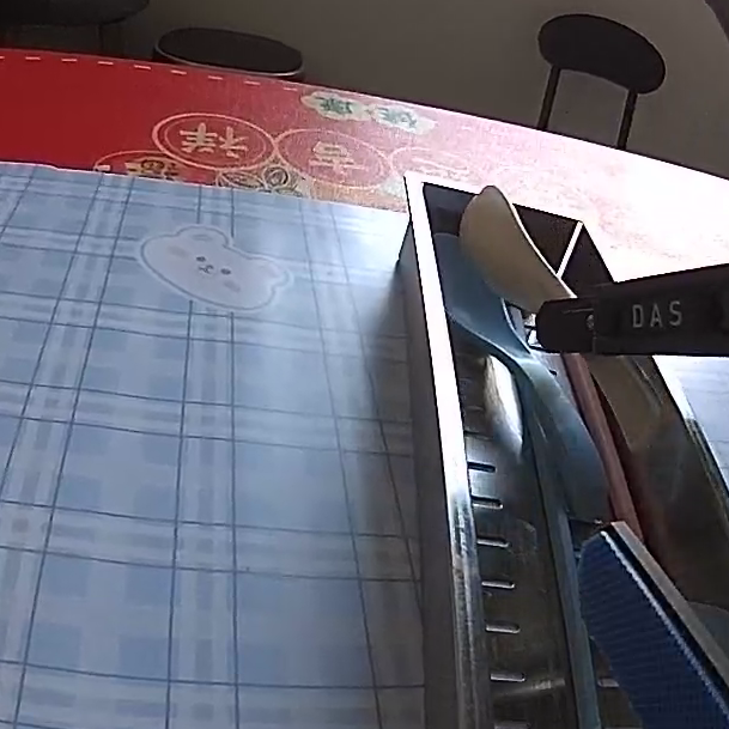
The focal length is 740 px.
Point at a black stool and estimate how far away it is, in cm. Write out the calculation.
Pixel: (186, 46)
Opposite edges: (158, 40), (303, 61)
Apparent size = sqrt((303 - 158)^2 + (61 - 40)^2) = 147 px
Physical size: about 22.4 cm
Distance = focal length * physical size / apparent size = 740 * 22.4 / 147 = 112.8 cm
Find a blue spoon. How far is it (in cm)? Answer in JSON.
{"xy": [472, 305], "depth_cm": 29.6}
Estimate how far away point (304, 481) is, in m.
0.221
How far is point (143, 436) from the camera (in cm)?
22.4
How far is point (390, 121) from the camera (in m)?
0.513
